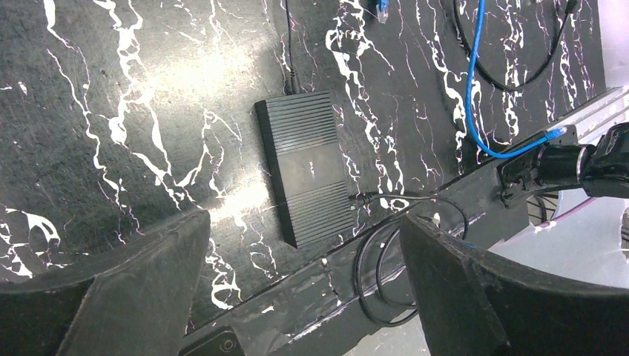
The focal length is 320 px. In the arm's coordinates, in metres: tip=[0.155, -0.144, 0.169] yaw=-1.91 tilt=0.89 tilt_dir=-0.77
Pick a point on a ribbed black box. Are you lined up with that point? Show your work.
Ribbed black box: pixel (297, 126)
Where the gripper would land if lowered straight down: (226, 185)
Offset right in the image ≈ 0.060 m
Offset up in the image ≈ 0.053 m
Image right, in the arm's axes = (cos(yaw), sin(yaw)) = (cos(-1.91), sin(-1.91)) = (-0.333, -0.943)
Image up, in the arm's axes = (-sin(yaw), cos(yaw)) = (0.943, -0.333)
Move = offset right × image right + offset up × image up = 0.060 × (-0.333, -0.943) + 0.053 × (0.943, -0.333) = (0.030, -0.074) m
New position = tip + move = (0.155, -0.144) + (0.030, -0.074) = (0.185, -0.218) m
Length of the move = √(0.030² + (-0.074)²) = 0.080 m
Lined up (within 0.02 m)? 0.080 ≥ 0.02, so no
